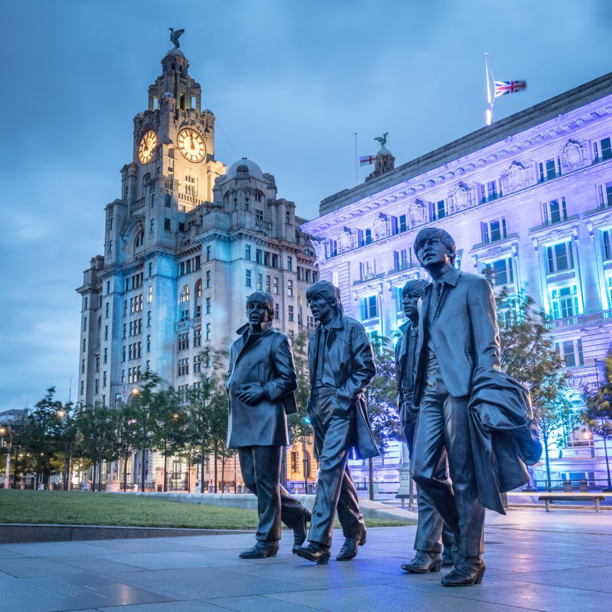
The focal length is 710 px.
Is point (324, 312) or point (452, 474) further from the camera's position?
point (324, 312)

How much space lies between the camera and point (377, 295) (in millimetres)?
55469

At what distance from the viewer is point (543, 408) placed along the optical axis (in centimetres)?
3362

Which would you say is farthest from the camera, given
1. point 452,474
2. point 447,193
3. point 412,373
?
point 447,193

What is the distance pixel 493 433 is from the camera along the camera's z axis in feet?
16.6

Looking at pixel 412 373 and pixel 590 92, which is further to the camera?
pixel 590 92

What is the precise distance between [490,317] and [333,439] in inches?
86.4

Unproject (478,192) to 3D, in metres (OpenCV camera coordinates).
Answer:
(12.29, -8.05, 50.25)

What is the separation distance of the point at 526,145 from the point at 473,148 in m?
4.47

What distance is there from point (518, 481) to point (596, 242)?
136 ft

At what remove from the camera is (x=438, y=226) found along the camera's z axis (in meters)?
51.6

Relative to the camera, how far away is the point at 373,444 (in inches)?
277

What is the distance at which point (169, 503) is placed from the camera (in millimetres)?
21484

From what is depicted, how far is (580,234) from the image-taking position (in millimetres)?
43656

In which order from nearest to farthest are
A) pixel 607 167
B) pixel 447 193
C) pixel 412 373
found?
1. pixel 412 373
2. pixel 607 167
3. pixel 447 193

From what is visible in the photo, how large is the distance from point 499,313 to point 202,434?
2128 cm

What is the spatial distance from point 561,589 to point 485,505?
73 cm

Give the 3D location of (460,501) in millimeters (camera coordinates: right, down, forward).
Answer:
(1147, 1453, 5246)

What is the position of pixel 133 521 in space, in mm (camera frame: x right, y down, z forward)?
(-2898, 3631, 11891)

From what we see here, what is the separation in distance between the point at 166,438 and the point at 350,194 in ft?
82.0

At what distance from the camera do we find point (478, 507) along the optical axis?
5.19 m

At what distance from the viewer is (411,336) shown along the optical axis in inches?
285
